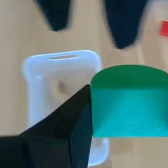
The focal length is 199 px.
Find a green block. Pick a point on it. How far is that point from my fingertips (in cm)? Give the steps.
Where the fingertips would meet: pixel (132, 94), depth ≈ 10.9 cm
Green block: pixel (131, 101), depth ≈ 9.1 cm
Forward = object depth - fingertip depth = 9.1 - 10.9 = -1.8 cm
Right of the fingertips ≈ -0.2 cm
Down from the fingertips ≈ 0.0 cm
Total distance = √(forward² + right² + down²) = √((-1.8)² + (-0.2)² + 0.0²) = 1.8 cm
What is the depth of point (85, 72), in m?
0.439
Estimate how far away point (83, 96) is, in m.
0.087
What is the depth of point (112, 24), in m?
0.079
